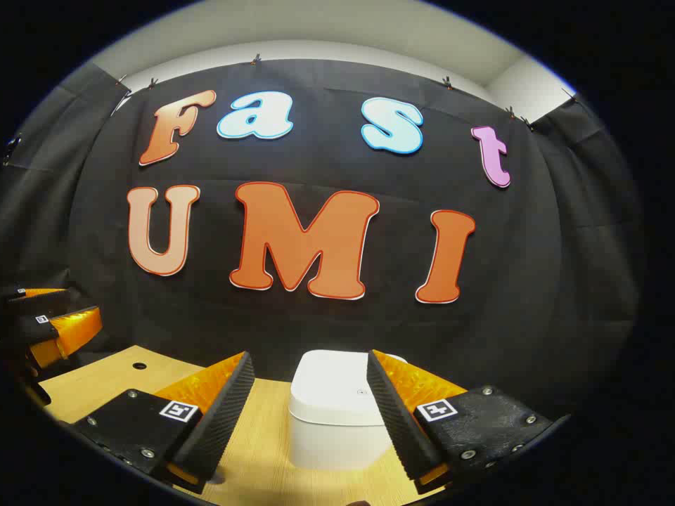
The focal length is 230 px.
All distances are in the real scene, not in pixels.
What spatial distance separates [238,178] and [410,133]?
0.45m

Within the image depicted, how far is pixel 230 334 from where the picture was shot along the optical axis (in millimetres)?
521

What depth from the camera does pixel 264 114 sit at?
18.10 inches

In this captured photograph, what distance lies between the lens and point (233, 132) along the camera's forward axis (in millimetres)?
459

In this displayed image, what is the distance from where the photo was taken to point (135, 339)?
1.649 feet

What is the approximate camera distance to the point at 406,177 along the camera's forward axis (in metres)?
0.51

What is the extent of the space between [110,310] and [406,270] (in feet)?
3.05

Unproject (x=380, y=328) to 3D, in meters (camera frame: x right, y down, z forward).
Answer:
(0.115, 0.211, 0.551)

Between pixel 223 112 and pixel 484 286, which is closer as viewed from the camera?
pixel 223 112

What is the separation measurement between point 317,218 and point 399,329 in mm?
373

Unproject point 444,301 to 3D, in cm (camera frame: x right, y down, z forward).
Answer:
(28.8, 13.7, 55.9)

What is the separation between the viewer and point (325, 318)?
53.2 centimetres

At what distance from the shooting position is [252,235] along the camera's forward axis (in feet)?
1.60

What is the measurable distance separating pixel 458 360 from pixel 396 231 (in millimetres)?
508

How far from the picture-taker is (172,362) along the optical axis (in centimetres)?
52.6
